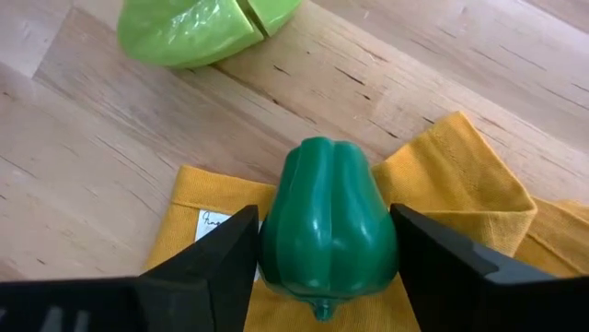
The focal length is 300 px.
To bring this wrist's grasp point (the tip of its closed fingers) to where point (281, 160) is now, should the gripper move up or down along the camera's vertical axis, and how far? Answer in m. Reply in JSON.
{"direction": "up", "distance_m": 0.021}

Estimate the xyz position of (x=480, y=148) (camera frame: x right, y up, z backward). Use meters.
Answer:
(0.071, 0.007, -0.116)

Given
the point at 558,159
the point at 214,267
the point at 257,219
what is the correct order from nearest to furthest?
the point at 214,267, the point at 257,219, the point at 558,159

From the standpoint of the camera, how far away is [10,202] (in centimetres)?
13.2

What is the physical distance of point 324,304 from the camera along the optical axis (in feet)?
0.300

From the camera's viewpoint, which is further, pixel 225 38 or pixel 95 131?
pixel 95 131

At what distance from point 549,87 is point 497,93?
0.074 feet

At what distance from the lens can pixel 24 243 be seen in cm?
13.2

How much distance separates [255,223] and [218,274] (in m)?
0.030

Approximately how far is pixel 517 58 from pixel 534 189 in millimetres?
57

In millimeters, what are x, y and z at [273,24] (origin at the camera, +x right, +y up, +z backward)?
(-9, 49, -103)

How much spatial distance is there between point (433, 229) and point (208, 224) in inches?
3.14

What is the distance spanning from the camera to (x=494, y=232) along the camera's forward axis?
95mm

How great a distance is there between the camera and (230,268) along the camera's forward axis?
0.238 ft

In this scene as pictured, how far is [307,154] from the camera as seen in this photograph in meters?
0.100

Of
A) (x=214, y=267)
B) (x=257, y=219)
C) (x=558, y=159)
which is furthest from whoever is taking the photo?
(x=558, y=159)

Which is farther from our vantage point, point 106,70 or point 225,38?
point 106,70

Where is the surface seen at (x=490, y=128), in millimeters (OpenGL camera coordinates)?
(82, 16, -127)

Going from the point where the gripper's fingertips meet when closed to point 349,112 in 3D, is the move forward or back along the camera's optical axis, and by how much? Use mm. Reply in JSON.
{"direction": "forward", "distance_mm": 20}

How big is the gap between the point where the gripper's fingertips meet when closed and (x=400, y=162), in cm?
3.9

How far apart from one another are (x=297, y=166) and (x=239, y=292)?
42mm

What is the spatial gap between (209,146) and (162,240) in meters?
0.043

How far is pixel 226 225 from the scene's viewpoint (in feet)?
0.284

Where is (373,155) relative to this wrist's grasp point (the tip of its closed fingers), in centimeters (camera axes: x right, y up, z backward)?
(2.1, 2.3, -1.9)

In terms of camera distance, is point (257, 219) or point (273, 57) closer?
point (257, 219)

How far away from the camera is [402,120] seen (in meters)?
0.128

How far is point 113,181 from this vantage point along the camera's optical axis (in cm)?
13.1
